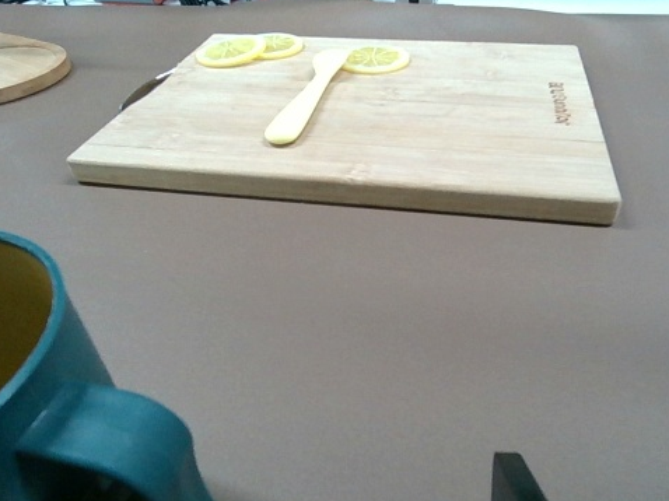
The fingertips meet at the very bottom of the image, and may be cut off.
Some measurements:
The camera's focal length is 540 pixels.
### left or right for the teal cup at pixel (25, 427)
left

